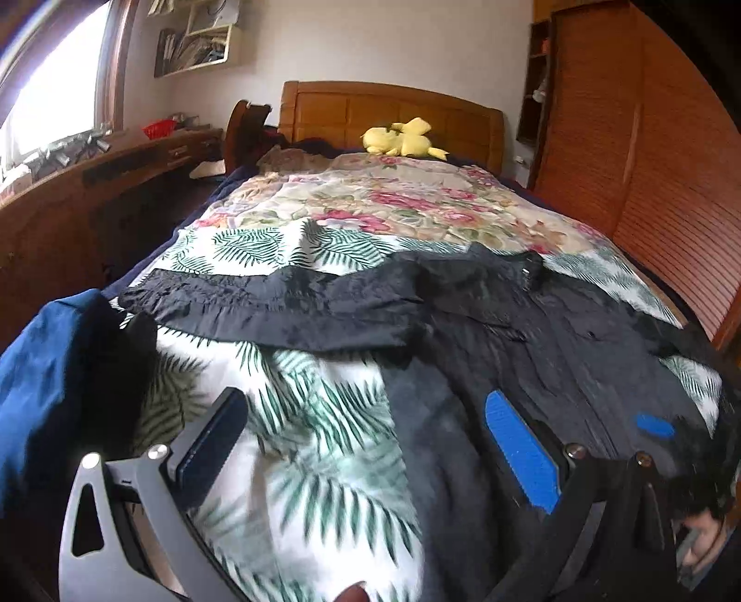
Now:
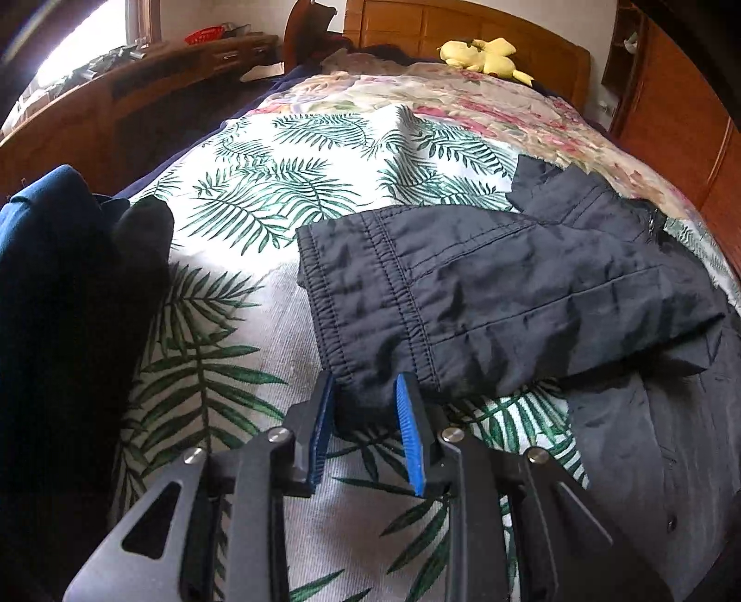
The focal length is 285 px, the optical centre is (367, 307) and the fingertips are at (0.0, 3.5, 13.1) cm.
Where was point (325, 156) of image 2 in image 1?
[249, 272]
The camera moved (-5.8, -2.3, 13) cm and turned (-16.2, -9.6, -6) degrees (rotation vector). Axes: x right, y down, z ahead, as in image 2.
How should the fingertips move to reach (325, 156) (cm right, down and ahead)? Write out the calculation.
Match in image 1: (249, 272)
Lens distortion: too large to triangulate
Depth by eye ≈ 26.6 cm
Right of the camera ≈ -4.3 cm
Down from the camera ≈ -15.9 cm
From the fingertips = (right, down, depth) - fingertips = (-4.3, -15.9, 26.6) - (0.0, 3.5, 13.1) = (-4.3, -19.4, 13.5) cm
Between the fingers? no
